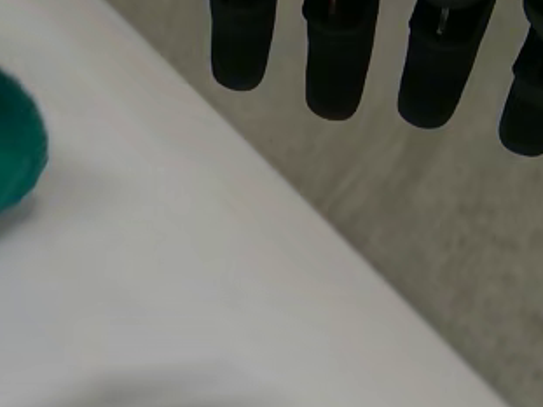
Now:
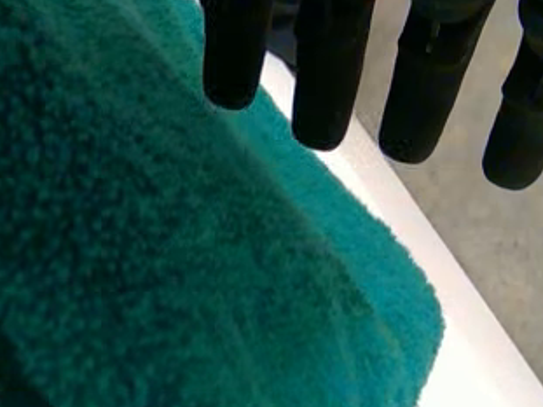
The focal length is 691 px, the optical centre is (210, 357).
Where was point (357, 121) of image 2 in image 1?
out of view
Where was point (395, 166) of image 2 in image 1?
[135, 24]
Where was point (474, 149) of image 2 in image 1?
out of view
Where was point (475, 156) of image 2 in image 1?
out of view
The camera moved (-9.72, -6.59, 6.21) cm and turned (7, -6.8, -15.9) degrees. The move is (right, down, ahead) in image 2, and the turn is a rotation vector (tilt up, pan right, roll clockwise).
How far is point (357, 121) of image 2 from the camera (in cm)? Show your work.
Same point in image 1: out of view, so can't triangulate
Depth by eye ≈ 74.7 cm
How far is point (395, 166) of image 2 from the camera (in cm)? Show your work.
Same point in image 1: (135, 24)
Lens distortion: small
With the camera's turn undone = (135, 24) rotated by (-7, 6.8, 15.9) degrees = (296, 125)
Shift in x = 296 - 395 = -99 px
Pixels from centre = 296 - 210 = 86 px
Depth = (focal length * move right - pixels from centre * move ahead) / shift = (691 * (-9.72) - 86 * 6.21) / (-99) = (-6716.52 - 534.06) / (-99) = -7250.58 / (-99) = 73.2 cm
